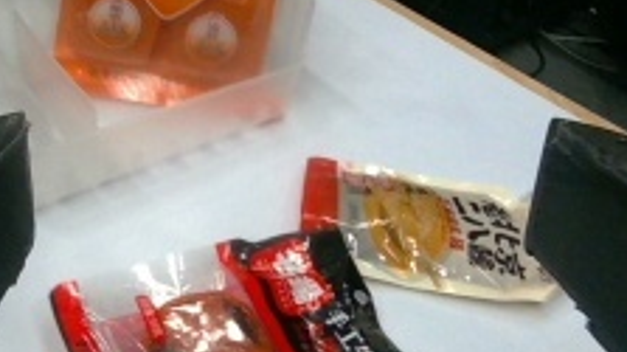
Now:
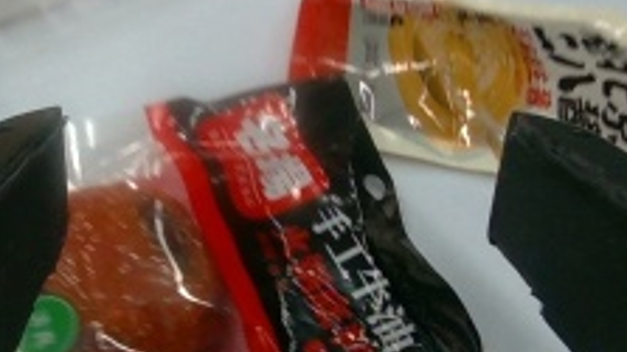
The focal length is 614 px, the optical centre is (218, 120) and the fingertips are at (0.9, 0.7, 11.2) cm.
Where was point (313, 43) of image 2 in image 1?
[315, 205]
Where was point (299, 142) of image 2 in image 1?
[312, 268]
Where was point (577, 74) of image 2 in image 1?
[479, 229]
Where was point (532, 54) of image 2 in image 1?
[452, 216]
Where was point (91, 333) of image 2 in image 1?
out of view
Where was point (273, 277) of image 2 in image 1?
[305, 350]
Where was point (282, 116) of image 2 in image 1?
[301, 252]
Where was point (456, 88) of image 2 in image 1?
[406, 237]
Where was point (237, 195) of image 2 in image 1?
[279, 301]
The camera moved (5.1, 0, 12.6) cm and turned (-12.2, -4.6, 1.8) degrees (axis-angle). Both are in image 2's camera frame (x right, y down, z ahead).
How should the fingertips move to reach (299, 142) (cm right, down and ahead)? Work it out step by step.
In image 1: (312, 268)
Lens distortion: small
Without the rotation = (312, 268) rotated by (12.2, 4.6, -1.8) degrees = (363, 132)
Disparity in x = 363 − 299 = 64 px
Pixels from centre = 363 − 218 = 145 px
Depth = (focal length × move right − pixels from centre × move ahead) ÷ disparity = (614 × 5.1 − 145 × 12.6) ÷ 64 = (3131.4 − 1827) ÷ 64 = 1304.4 ÷ 64 = 20.4 cm
Right of the camera = (x − centre x) × depth ÷ focal length = (299 − 218) × 20.4 ÷ 614 = 2.7 cm
Down from the camera = (y − centre y) × depth ÷ focal length = (142 − 120) × 20.4 ÷ 614 = 0.7 cm
Offset = (right, down, depth) − fingertips = (2.7, 0.7, 20.4) − (0.9, 0.7, 11.2) = (1.8, 0.0, 9.2) cm
Between the fingers? no
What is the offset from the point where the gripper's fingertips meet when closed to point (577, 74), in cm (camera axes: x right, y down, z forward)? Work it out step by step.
In image 1: (479, 229)
Lens distortion: small
Without the rotation = (479, 229) rotated by (12.2, 4.6, -1.8) degrees = (537, 89)
Disparity in x = 537 − 577 = -40 px
Pixels from centre = 537 − 218 = 319 px
Depth = (focal length × move right − pixels from centre × move ahead) ÷ disparity = (614 × 5.1 − 319 × 12.6) ÷ (-40) = (3131.4 − 4019.4) ÷ (-40) = -888 ÷ (-40) = 22.2 cm
Right of the camera = (x − centre x) × depth ÷ focal length = (577 − 218) × 22.2 ÷ 614 = 13.0 cm
Down from the camera = (y − centre y) × depth ÷ focal length = (74 − 120) × 22.2 ÷ 614 = -1.7 cm
Offset = (right, down, depth) − fingertips = (13.0, -1.7, 22.2) − (0.9, 0.7, 11.2) = (12.1, -2.4, 11.0) cm
Between the fingers? no
